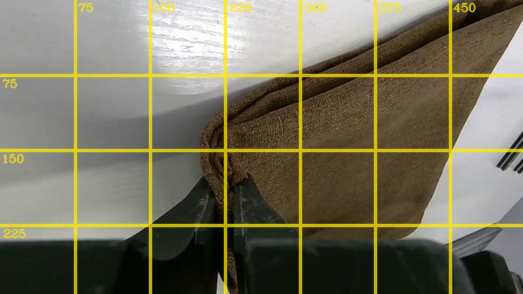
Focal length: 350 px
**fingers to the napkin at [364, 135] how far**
Approx. 0.096 m

